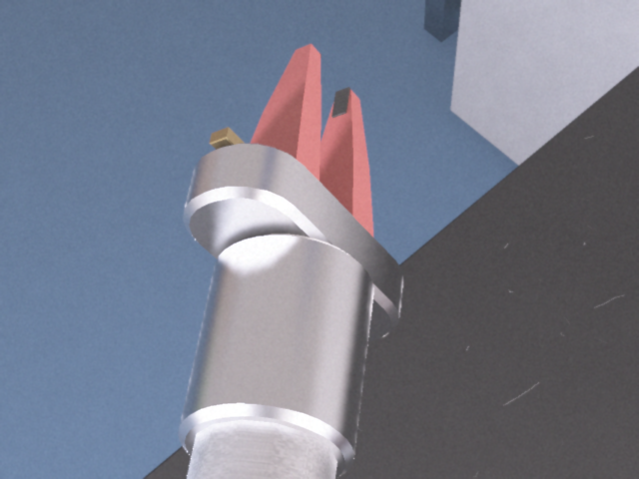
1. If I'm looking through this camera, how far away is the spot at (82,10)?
That's 2.00 m.
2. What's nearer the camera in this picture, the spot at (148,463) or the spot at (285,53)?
The spot at (148,463).
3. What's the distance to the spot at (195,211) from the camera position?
0.45 m or so.
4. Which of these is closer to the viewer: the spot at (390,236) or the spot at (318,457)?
That would be the spot at (318,457).
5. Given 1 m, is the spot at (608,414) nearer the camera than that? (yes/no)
Yes.
